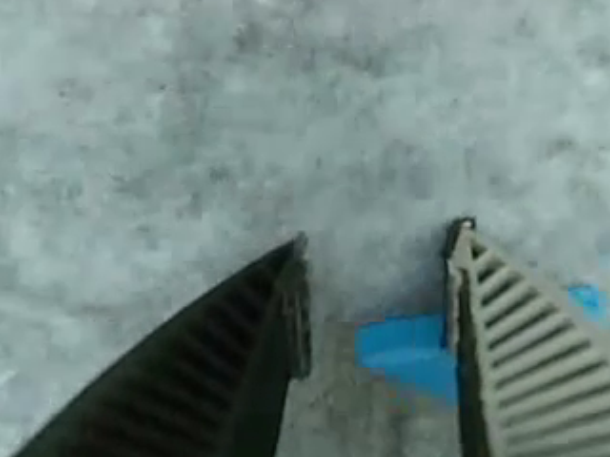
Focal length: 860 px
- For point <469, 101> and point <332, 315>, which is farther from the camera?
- Point <332, 315> lies farther out.
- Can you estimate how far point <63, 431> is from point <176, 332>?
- About 2.0 cm, straight-line.
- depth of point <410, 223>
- Somewhere near 12.0 cm.
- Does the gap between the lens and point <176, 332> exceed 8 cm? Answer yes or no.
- yes
